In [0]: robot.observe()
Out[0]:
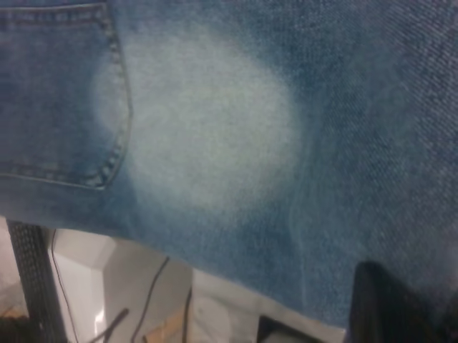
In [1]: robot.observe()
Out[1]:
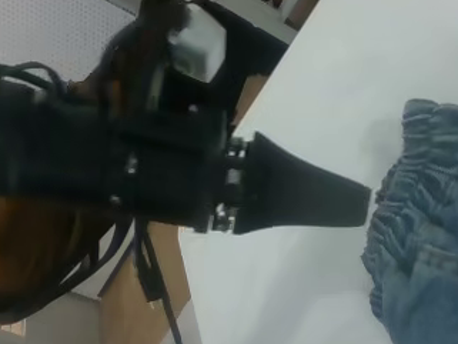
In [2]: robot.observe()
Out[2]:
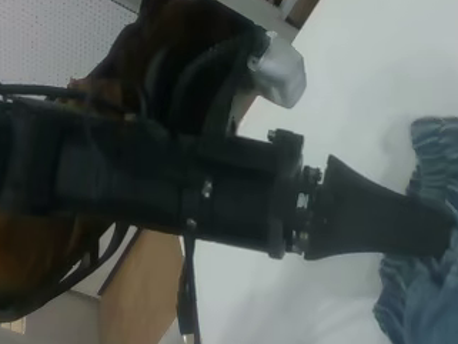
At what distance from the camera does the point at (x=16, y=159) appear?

Its depth is about 16.5 inches.

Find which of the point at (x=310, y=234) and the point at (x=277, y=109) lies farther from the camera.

The more distant is the point at (x=277, y=109).

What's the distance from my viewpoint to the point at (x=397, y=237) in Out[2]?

Roughly 16.7 inches from the viewpoint.

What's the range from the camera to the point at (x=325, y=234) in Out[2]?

16.9 inches.

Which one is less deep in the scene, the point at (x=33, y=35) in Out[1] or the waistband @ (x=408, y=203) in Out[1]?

the waistband @ (x=408, y=203) in Out[1]

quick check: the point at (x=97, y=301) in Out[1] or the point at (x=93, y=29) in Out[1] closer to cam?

That's the point at (x=93, y=29) in Out[1].

